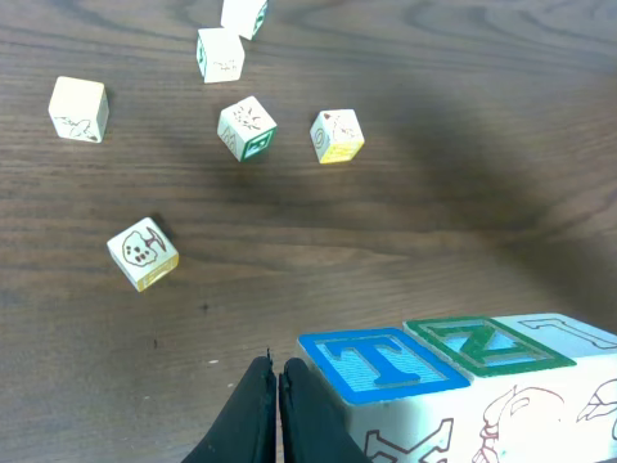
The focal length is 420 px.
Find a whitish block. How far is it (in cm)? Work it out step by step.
Pixel: (77, 108)
Opposite edges: (73, 139), (83, 79)
Apparent size = √((83 - 73)² + (139 - 79)²) = 61 px
Physical size ≈ 4.1 cm
Depth = focal length × physical size / apparent size = 420 × 4.1 / 61 = 28.2 cm
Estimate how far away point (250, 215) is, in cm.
30.7
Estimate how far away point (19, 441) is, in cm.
22.5
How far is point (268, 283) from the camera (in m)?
0.292
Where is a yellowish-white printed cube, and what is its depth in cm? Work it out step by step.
Pixel: (337, 136)
Opposite edges: (328, 110), (344, 159)
Apparent size = √((344 - 328)² + (159 - 110)²) = 52 px
Physical size ≈ 4.0 cm
Depth = focal length × physical size / apparent size = 420 × 4.0 / 52 = 32.3 cm
